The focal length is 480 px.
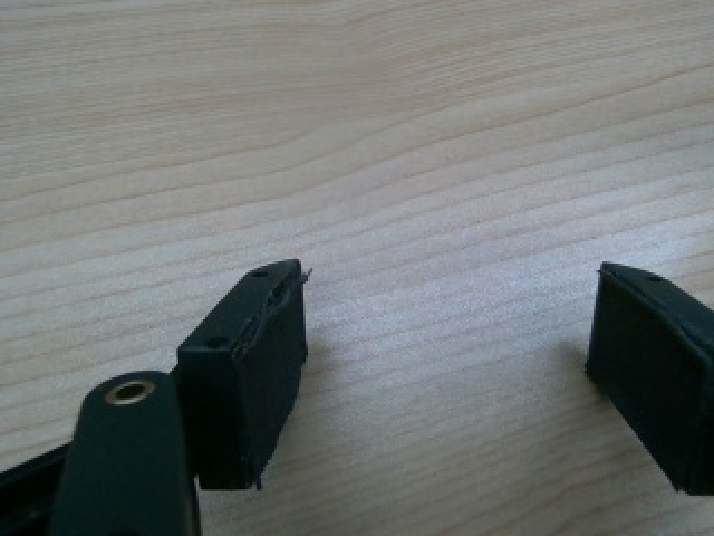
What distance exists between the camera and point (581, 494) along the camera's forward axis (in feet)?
0.30

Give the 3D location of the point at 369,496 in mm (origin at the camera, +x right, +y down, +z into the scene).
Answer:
(3, 45, 94)

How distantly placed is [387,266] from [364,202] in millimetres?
21

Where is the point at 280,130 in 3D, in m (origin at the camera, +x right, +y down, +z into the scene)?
(-0.022, -0.040, 0.143)

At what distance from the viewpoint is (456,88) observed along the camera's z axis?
0.15 meters

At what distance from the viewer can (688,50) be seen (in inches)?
5.92

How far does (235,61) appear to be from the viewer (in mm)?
160

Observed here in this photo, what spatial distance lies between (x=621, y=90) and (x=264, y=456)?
0.14 m

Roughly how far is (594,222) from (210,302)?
98 mm

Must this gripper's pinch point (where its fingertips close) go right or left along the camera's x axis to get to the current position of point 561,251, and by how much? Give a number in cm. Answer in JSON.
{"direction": "right", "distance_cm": 3.1}

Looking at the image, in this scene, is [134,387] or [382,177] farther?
[382,177]

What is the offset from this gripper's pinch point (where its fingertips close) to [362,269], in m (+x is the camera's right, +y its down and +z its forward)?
(-0.019, -0.006, 0.008)

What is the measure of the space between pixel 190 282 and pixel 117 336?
0.02 m

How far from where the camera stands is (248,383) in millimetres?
68

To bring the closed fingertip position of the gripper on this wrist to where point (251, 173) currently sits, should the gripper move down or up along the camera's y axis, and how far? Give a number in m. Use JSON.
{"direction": "up", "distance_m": 0.033}

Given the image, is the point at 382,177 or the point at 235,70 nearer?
the point at 382,177

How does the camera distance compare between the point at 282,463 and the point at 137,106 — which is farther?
the point at 137,106

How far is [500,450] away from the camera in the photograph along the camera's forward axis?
9.6cm

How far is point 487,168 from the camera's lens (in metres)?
0.13

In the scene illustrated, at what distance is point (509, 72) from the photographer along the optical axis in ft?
0.49

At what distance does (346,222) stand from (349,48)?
7.0cm

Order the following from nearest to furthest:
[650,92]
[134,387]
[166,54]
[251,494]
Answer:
[134,387], [251,494], [650,92], [166,54]

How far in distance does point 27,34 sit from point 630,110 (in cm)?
19.9

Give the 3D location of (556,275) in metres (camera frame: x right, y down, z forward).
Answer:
(0.049, 0.002, 0.114)

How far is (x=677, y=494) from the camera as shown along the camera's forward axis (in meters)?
0.09

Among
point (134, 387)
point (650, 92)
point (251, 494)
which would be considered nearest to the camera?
point (134, 387)

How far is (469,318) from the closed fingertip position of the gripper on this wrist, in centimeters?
0.8
